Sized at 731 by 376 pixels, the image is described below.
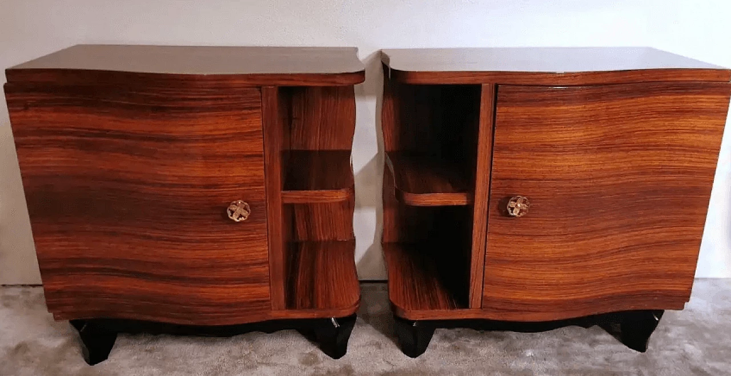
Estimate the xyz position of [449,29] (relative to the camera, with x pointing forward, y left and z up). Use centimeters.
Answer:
(118, -17, 33)

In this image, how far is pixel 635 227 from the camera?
97 centimetres

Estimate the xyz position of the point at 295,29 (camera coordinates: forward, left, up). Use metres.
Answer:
(1.17, 0.14, 0.32)

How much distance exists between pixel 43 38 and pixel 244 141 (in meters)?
0.60

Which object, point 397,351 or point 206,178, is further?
point 397,351

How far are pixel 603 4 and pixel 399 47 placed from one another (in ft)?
1.41

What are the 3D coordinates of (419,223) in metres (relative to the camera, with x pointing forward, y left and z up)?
(1.29, -0.12, -0.08)

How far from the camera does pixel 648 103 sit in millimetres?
898

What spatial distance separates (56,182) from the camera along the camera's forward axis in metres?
0.90

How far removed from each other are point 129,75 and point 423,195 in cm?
49

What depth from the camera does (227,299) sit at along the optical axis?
98cm

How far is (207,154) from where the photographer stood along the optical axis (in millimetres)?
885

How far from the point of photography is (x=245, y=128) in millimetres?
879

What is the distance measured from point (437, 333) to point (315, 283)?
265 mm

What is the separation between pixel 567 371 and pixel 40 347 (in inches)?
38.8

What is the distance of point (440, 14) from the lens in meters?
1.17

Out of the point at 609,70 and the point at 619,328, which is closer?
the point at 609,70

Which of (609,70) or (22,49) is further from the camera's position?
(22,49)

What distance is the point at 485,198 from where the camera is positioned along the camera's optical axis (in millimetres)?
949

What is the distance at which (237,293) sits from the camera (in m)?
0.98

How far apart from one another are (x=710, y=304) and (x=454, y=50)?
2.60 feet
